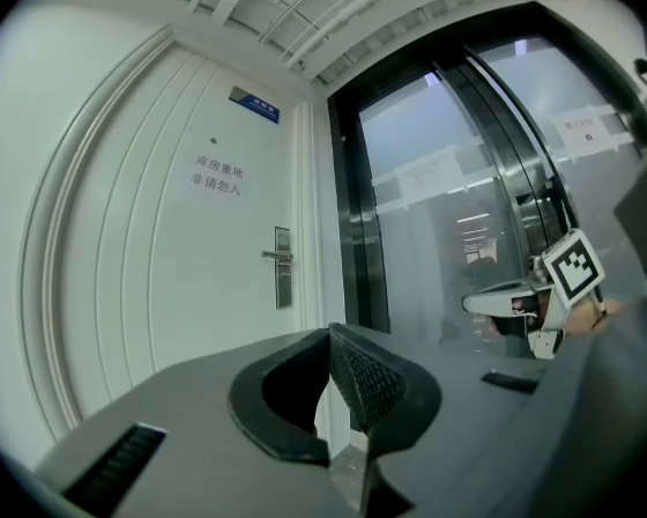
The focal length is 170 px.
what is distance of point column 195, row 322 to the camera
The distance from the camera to point column 195, row 322 is 462 mm.
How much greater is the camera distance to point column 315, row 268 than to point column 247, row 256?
From the viewpoint, point column 315, row 268 is farther than point column 247, row 256 by approximately 166 mm.
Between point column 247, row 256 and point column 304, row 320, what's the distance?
The Euclidean distance from point column 247, row 256 to point column 304, row 320 measures 351 mm.
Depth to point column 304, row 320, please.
The camera depth at point column 304, row 320 is 720 mm.
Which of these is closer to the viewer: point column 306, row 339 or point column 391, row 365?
Measured from the camera, the closer of point column 306, row 339 and point column 391, row 365 is point column 391, row 365.
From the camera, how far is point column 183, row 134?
From the look of it, point column 183, row 134 is 444 mm from the camera.
